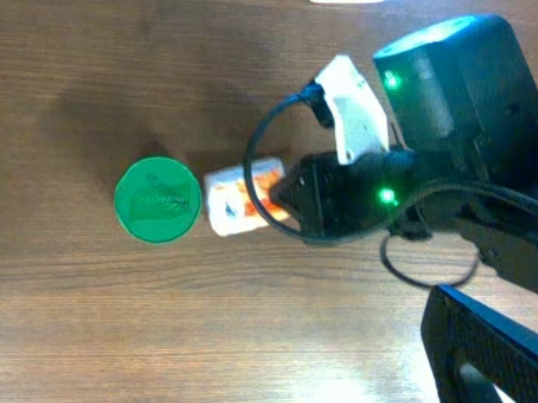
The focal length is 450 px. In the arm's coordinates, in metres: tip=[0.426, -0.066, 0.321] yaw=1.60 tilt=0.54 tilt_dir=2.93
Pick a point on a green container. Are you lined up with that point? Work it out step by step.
Green container: at (157, 196)
Where the gripper would land: (157, 219)
Offset right in the image ≈ -0.001 m
Offset up in the image ≈ 0.017 m
Image right, in the arm's axes = (cos(yaw), sin(yaw)) = (cos(1.60), sin(1.60)) = (-0.029, 1.000)
Image up, in the arm's axes = (-sin(yaw), cos(yaw)) = (-1.000, -0.029)
Move = offset right × image right + offset up × image up = -0.001 × (-0.029, 1.000) + 0.017 × (-1.000, -0.029) = (-0.017, -0.001) m
New position = tip + move = (0.426, -0.066) + (-0.017, -0.001) = (0.409, -0.067) m
Length of the move = √((-0.017)² + (-0.001)²) = 0.017 m
Lined up (within 0.02 m)? 0.017 < 0.02, so yes
